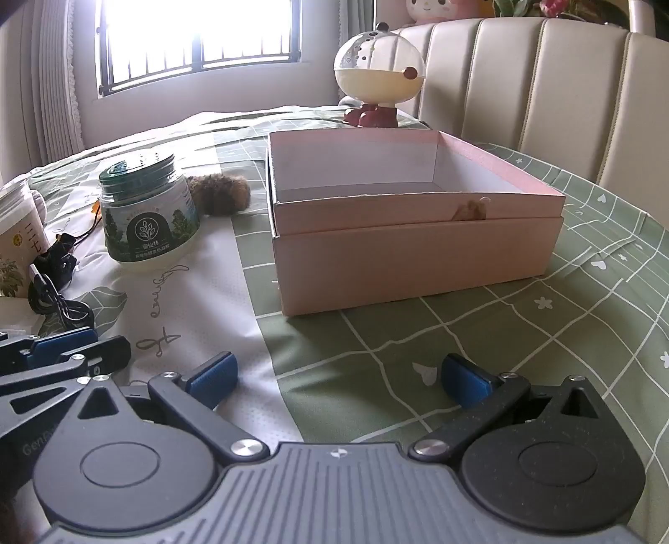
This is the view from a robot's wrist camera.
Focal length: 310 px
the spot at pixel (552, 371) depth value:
13 cm.
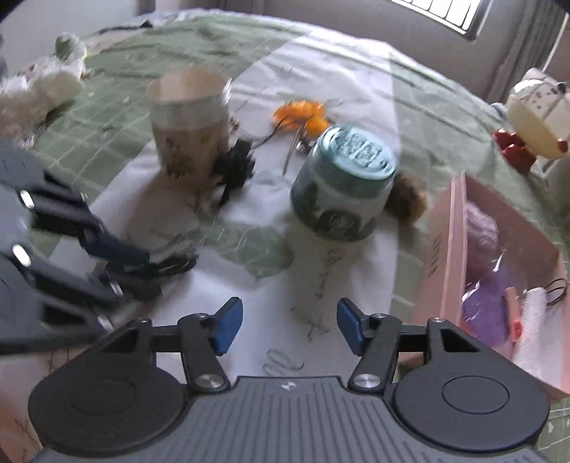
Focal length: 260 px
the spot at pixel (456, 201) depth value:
22 cm.
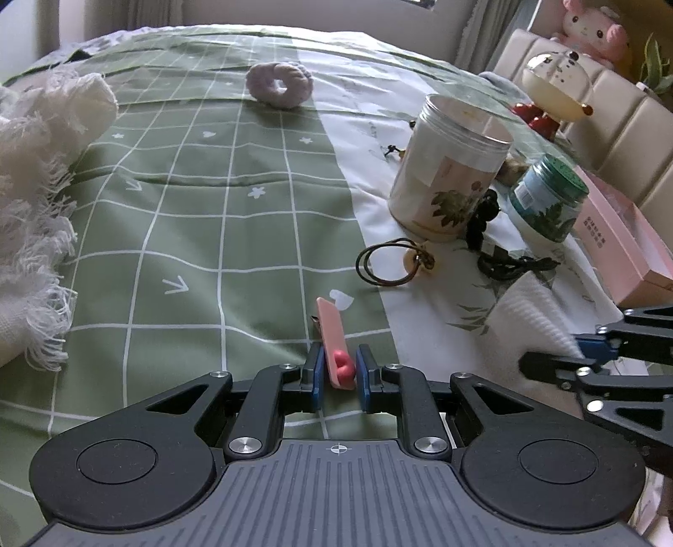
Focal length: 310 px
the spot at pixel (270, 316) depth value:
17 cm.
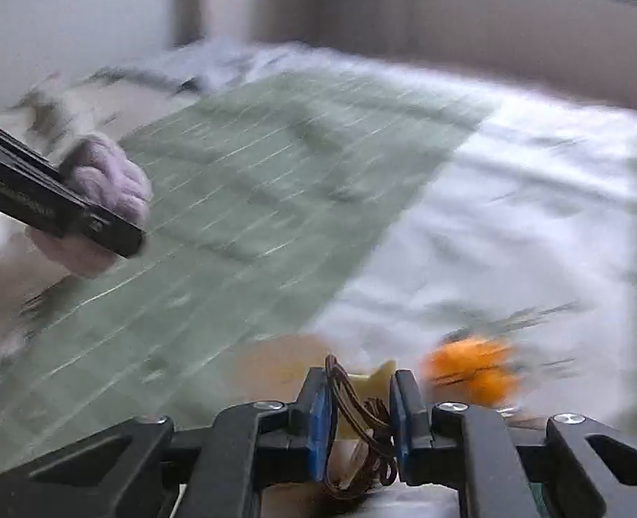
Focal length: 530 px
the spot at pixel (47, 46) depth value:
133 cm.
